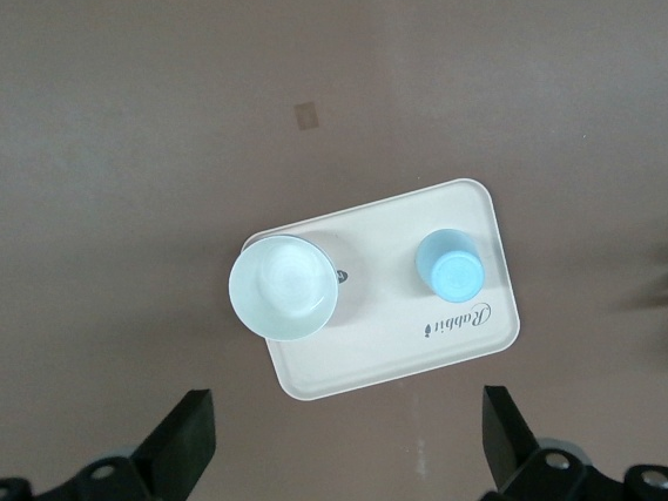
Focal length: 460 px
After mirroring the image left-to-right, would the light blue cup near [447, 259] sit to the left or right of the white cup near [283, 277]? left
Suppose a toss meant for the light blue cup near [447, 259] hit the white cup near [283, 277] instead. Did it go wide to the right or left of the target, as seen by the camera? left
